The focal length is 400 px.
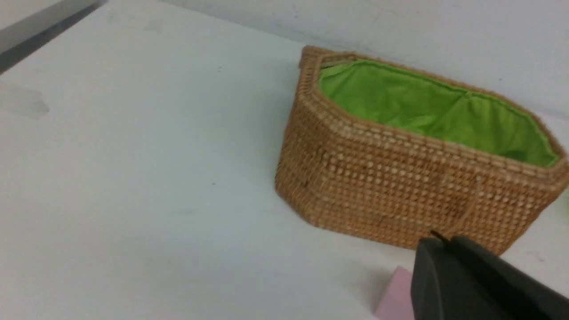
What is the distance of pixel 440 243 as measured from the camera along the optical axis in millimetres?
108

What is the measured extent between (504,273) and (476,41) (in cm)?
73.0

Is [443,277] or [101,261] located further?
[101,261]

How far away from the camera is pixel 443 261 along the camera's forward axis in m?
0.097

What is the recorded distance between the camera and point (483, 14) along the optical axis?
0.688m

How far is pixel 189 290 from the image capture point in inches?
12.15

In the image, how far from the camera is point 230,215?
14.90 inches

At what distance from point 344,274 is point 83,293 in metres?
0.207

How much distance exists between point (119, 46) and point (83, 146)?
0.232m

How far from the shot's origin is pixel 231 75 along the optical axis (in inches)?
23.29

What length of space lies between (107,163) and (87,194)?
0.147ft

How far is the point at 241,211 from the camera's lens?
0.386 metres

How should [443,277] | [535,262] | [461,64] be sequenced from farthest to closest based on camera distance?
[461,64] → [535,262] → [443,277]

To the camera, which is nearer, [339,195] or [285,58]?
[339,195]

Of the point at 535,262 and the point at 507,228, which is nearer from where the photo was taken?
the point at 507,228

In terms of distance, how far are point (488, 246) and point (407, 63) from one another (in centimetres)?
46.3

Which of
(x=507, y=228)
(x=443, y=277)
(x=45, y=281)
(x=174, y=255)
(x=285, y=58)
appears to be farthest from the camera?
(x=285, y=58)

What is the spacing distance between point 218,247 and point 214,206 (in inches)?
1.94

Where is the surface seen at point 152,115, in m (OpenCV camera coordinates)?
(-0.157, -0.058, 0.471)

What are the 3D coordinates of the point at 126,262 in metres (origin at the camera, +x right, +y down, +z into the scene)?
(-0.126, 0.076, 0.315)

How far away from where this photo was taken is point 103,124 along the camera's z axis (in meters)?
0.438

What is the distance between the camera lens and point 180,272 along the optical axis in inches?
12.55

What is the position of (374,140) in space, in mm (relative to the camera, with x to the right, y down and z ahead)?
(71, -20, 327)
